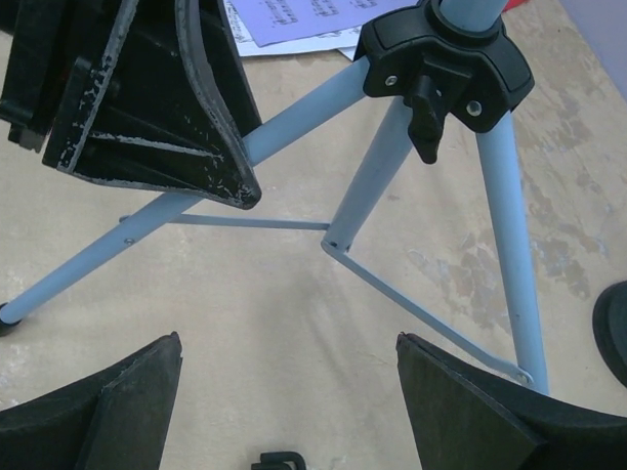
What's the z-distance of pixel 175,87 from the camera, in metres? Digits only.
0.146

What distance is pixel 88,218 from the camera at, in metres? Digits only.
0.349

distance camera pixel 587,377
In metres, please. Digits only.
0.373

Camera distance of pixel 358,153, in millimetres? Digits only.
426

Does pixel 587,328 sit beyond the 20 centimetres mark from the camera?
yes

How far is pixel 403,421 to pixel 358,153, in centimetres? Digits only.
23.8

